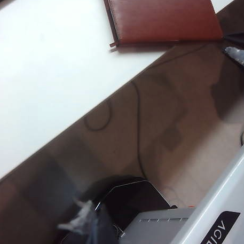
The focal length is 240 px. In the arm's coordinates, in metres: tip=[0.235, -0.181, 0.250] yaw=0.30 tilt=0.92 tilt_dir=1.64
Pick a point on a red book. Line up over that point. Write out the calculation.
Red book: pixel (163, 15)
Going straight down, the gripper lands at: (42, 212)
Offset right in the picture ≈ 0.143 m
Offset up in the picture ≈ 0.322 m
Picture right, in the arm's axes = (cos(yaw), sin(yaw)) = (cos(0.30), sin(0.30)) = (0.955, 0.296)
Picture up, in the arm's axes = (-sin(yaw), cos(yaw)) = (-0.296, 0.955)
Move = offset right × picture right + offset up × picture up = 0.143 × (0.955, 0.296) + 0.322 × (-0.296, 0.955) = (0.041, 0.350) m
Goal = tip + move = (0.235, -0.181) + (0.041, 0.350) = (0.276, 0.169) m
Distance to move = √(0.041² + 0.350²) = 0.352 m
Lined up before moving (within 0.02 m)? 0.352 ≥ 0.02, so no
